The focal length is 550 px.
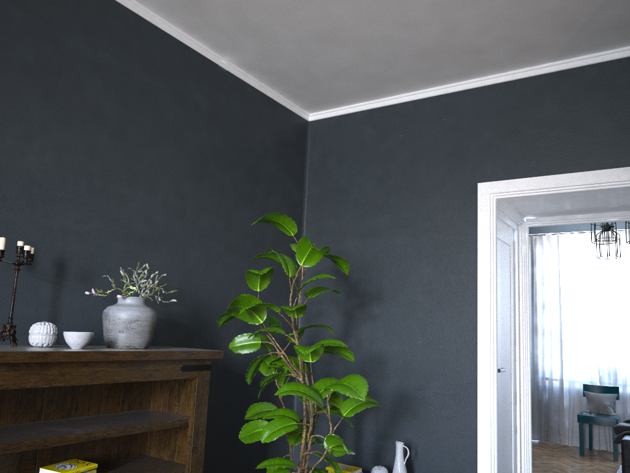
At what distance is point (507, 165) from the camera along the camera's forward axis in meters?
3.45

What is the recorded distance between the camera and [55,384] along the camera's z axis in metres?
2.04

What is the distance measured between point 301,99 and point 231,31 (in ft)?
3.24

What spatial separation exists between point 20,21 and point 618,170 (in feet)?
10.3

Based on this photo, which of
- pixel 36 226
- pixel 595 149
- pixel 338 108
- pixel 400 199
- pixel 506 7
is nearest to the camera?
pixel 36 226

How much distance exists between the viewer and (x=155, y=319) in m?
2.53

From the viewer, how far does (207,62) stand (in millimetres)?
3421

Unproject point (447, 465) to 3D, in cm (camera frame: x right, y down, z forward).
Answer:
(82, 136, 336)

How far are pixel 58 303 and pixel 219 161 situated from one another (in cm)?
137

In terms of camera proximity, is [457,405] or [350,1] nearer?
[350,1]

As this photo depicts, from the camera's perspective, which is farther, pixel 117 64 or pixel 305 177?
pixel 305 177

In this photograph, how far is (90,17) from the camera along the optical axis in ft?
8.94

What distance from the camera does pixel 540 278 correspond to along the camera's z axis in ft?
24.7

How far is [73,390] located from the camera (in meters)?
2.51

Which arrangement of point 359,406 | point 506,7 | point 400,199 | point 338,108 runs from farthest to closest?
point 338,108
point 400,199
point 506,7
point 359,406

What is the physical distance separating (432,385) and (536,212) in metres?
1.52

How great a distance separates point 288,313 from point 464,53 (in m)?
1.91

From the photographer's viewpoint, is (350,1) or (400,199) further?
(400,199)

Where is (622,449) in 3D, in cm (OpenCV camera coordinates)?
(245, 162, 434)

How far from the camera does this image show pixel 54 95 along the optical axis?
8.35ft

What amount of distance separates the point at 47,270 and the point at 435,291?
2.30m

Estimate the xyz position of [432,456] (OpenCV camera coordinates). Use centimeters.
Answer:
(74, 132, 342)

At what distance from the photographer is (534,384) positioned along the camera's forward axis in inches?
290
